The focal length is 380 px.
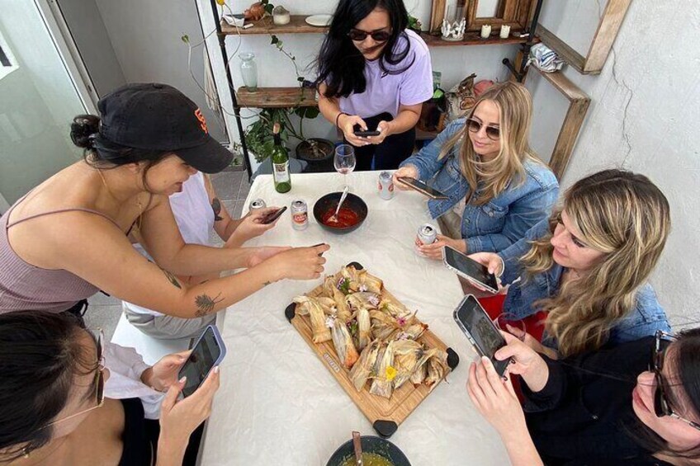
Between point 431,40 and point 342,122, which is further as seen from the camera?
point 431,40

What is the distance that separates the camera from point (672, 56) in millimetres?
2012

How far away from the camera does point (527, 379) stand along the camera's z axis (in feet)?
3.67

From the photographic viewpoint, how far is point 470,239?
1.80 meters

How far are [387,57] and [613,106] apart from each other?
1.52 m

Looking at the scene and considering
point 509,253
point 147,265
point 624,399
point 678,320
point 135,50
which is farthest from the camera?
point 135,50

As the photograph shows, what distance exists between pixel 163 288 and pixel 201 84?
3.06 meters

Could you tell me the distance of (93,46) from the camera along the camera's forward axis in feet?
10.4

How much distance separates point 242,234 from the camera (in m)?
1.65

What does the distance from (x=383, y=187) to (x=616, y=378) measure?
1160mm

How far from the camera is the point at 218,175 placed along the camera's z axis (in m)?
3.66

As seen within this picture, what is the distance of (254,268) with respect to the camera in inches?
53.2

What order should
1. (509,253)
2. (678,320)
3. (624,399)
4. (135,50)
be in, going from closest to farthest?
1. (624,399)
2. (509,253)
3. (678,320)
4. (135,50)

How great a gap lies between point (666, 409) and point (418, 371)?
58 cm

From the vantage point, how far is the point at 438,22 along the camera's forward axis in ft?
9.78

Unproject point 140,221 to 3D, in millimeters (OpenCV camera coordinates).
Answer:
(-782, -43, 1438)

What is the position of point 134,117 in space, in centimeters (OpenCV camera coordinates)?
(-58, -31, 104)

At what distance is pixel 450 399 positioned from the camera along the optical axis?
1152 mm

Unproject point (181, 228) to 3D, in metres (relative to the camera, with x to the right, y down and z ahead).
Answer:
(-0.73, -0.02, 1.66)

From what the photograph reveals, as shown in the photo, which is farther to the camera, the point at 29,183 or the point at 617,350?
the point at 29,183

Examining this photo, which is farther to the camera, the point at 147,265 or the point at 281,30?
the point at 281,30

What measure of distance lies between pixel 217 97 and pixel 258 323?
107 inches

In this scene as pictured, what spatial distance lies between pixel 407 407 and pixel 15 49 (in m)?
3.43
